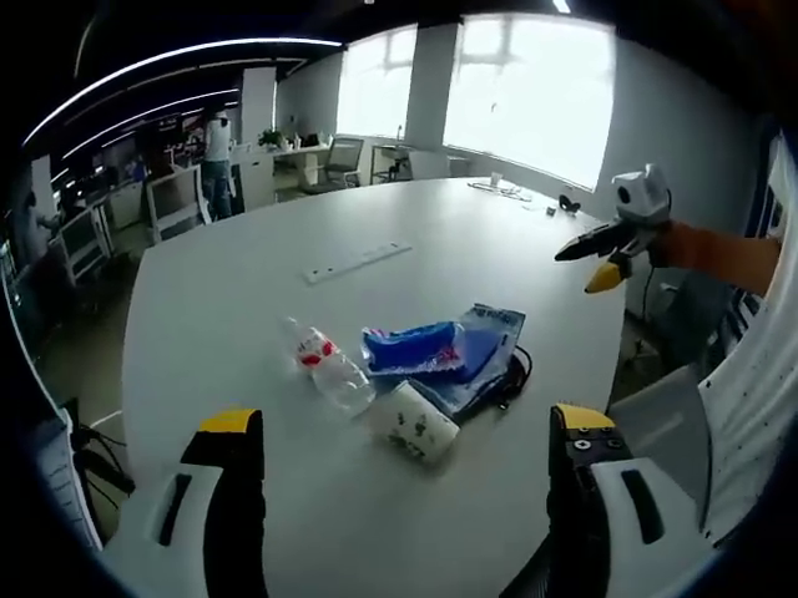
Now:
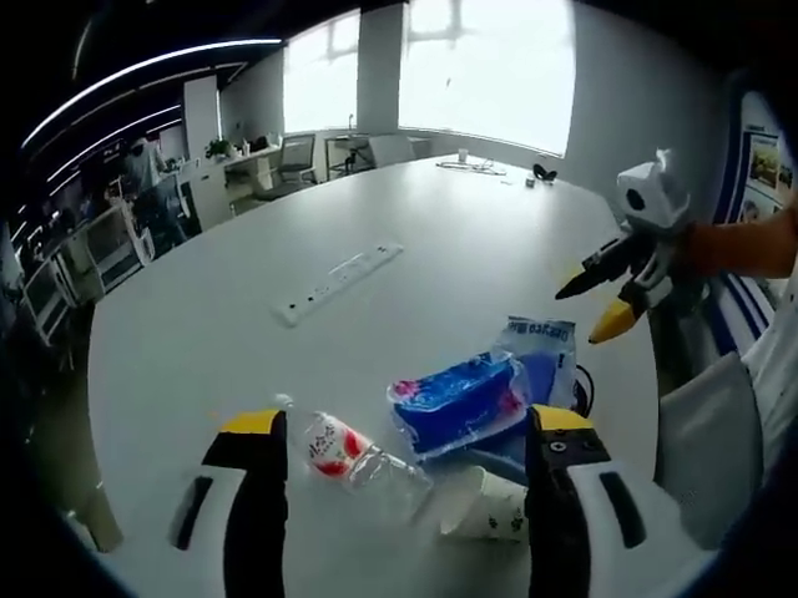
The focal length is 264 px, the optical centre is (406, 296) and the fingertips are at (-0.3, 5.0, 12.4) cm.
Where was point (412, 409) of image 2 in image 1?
[375, 340]
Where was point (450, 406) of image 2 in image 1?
[402, 344]
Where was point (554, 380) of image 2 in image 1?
[494, 353]
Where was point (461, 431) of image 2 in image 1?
[406, 364]
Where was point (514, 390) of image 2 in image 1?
[455, 348]
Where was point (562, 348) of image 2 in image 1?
[508, 330]
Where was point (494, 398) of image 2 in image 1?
[436, 348]
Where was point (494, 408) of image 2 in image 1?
[434, 354]
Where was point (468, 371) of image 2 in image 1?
[425, 329]
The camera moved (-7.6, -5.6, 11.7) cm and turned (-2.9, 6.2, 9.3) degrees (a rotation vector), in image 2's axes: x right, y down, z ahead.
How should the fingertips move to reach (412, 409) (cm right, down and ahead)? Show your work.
Match in image 1: (375, 340)
Lens distortion: too large to triangulate
Depth ≈ 23.0 cm
Right of the camera ≈ 0.6 cm
Down from the camera ≈ 10.6 cm
Offset = (right, down, depth) - fingertips = (0.6, 10.6, 23.0) - (-0.3, 5.0, 12.4) = (0.9, 5.6, 10.6) cm
Between the fingers? no
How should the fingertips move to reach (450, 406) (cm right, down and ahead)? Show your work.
Match in image 1: (402, 344)
Lens distortion: too large to triangulate
Depth ≈ 23.3 cm
Right of the camera ≈ 4.2 cm
Down from the camera ≈ 10.5 cm
Offset = (right, down, depth) - fingertips = (4.2, 10.5, 23.3) - (-0.3, 5.0, 12.4) = (4.5, 5.5, 10.9) cm
Between the fingers? no
